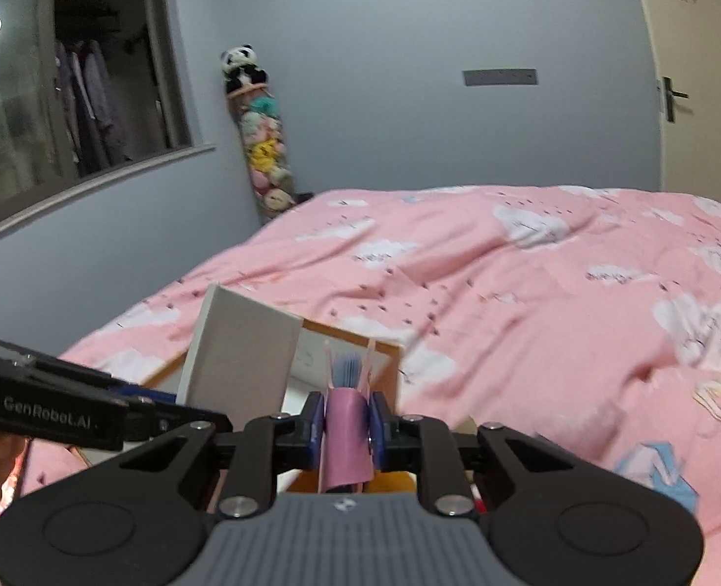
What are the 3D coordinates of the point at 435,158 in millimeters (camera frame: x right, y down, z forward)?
(444, -800, 2052)

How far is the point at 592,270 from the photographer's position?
650 millimetres

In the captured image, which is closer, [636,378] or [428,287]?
[636,378]

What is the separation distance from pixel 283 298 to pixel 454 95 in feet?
5.890

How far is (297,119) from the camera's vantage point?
7.125 ft

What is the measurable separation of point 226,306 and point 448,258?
0.594 m

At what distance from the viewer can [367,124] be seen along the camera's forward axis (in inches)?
81.81

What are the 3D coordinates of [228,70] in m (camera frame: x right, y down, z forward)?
(-0.833, -1.452, 1.958)

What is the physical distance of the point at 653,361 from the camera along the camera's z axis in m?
0.294

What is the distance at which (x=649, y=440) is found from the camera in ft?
0.732

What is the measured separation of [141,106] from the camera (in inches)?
82.26

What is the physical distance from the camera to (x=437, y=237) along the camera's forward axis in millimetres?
788

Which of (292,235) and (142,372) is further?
(292,235)

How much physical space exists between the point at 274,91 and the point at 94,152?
1.247m

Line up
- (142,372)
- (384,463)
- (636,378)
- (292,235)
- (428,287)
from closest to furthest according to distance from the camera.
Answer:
(384,463) < (636,378) < (142,372) < (428,287) < (292,235)

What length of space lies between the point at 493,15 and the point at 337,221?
5.409 feet

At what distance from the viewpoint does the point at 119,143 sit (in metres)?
1.959

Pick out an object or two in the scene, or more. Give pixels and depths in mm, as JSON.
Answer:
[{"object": "pink duvet", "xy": [526, 302], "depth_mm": 534}, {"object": "small pink-covered notebook", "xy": [347, 432], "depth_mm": 124}]
